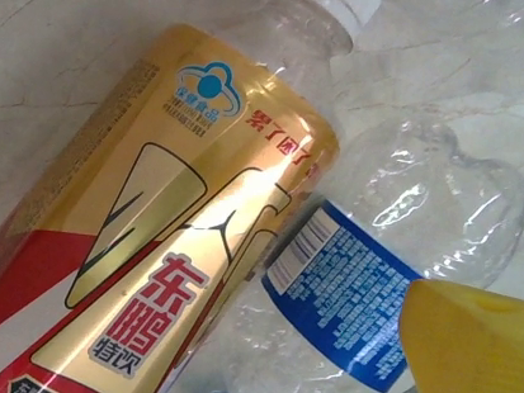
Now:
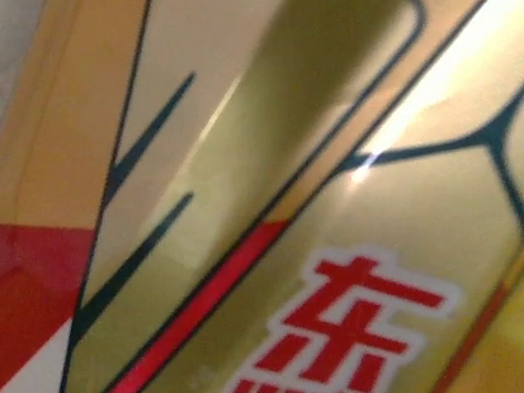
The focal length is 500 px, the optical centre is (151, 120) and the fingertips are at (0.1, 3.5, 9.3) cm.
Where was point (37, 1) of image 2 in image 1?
[47, 132]
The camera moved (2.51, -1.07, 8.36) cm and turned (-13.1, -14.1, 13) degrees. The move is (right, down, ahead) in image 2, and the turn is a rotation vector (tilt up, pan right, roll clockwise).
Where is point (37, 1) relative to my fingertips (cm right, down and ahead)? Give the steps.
Match in image 1: (47, 132)
Lens distortion: small
Corrected for the turn = (47, 132) rotated by (13.1, 14.1, -13) degrees = (163, 27)
Shift in x = 163 - 37 = 126 px
Pixels from centre = 163 - 151 = 12 px
Depth = (focal length * move right - pixels from centre * move ahead) / shift = (500 * 2.51 - 12 * 8.36) / 126 = (1255 - 100.32) / 126 = 1154.68 / 126 = 9.2 cm
Right of the camera = (x - centre x) * depth / focal length = (37 - 151) * 9.2 / 500 = -2.1 cm
Down from the camera = (y - centre y) * depth / focal length = (1 - 120) * 9.2 / 500 = -2.2 cm
Offset = (right, down, depth) - fingertips = (-2.1, -2.2, 9.2) - (0.1, 3.5, 9.3) = (-2.2, -5.7, -0.1) cm
Between the fingers? no
